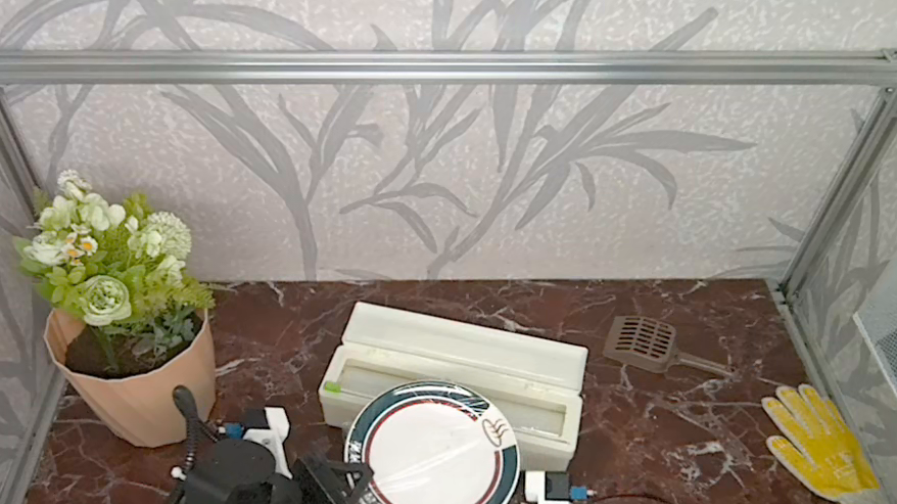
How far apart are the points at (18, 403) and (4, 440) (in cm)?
6.1
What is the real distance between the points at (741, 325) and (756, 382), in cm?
11.3
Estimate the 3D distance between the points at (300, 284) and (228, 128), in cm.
29.5
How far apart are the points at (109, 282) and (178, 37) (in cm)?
34.3
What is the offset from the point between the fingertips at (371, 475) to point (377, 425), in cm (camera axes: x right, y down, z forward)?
0.5, -4.8, 3.3
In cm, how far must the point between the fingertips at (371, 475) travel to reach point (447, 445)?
8.8
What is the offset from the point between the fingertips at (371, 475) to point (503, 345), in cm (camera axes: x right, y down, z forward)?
17.1, -13.7, 25.9
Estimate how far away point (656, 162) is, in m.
1.102
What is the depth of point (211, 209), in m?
1.159
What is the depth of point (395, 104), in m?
1.030
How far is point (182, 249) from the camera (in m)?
0.904
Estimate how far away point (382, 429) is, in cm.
81.0
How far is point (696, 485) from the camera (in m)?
1.000
